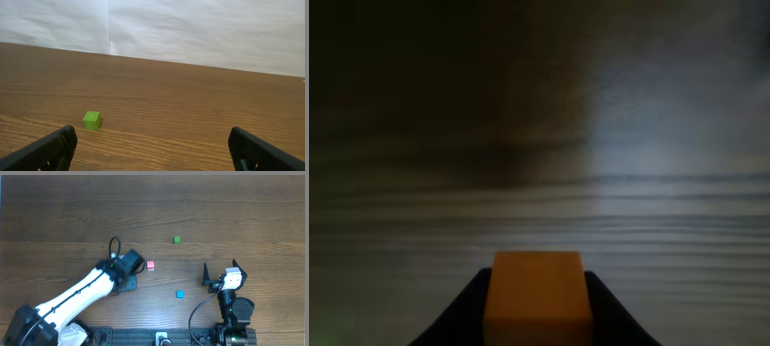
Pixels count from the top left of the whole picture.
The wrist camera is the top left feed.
Query: distance left right from fingers to the green cube at pixel (x=92, y=120) in metres? Tell me briefly.
Result: 0.120 meters left or so.
Query: what's the forward distance to the green cube at pixel (x=92, y=120) from the fingertips along the gripper's axis
(in metres) Tell me briefly.
Result: About 0.163 meters along the axis.
